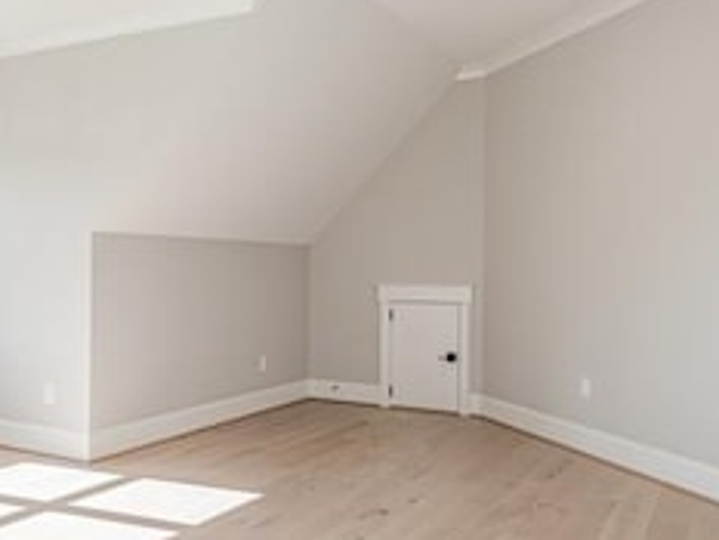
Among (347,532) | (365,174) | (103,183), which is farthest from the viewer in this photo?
(365,174)

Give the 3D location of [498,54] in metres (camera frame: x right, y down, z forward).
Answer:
(0.95, -1.57, 5.94)

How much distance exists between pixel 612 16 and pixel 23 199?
372cm

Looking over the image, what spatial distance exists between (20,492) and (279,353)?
3.02 metres

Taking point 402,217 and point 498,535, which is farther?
point 402,217

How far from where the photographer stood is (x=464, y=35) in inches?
215

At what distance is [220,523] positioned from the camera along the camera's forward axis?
11.8 feet

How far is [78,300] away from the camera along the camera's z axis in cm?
463

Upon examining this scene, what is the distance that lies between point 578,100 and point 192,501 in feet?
11.1

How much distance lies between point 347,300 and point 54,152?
3068 millimetres

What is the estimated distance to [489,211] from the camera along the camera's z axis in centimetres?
625

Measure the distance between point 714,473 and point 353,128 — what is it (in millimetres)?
3141

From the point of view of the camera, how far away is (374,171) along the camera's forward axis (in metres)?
6.67

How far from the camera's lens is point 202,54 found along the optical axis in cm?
408

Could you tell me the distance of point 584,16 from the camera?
200 inches

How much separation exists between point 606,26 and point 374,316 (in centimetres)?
295

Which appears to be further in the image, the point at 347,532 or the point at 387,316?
the point at 387,316

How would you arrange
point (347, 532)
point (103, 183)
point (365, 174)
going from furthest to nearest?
point (365, 174)
point (103, 183)
point (347, 532)

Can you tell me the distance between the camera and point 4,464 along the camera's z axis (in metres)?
4.36

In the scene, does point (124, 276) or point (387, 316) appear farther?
point (387, 316)

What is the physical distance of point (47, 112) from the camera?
4.58 metres

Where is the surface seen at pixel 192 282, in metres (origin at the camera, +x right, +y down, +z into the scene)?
(-1.23, 0.09, 5.57)

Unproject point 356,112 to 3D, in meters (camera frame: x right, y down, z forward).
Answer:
(-0.07, -1.10, 5.59)
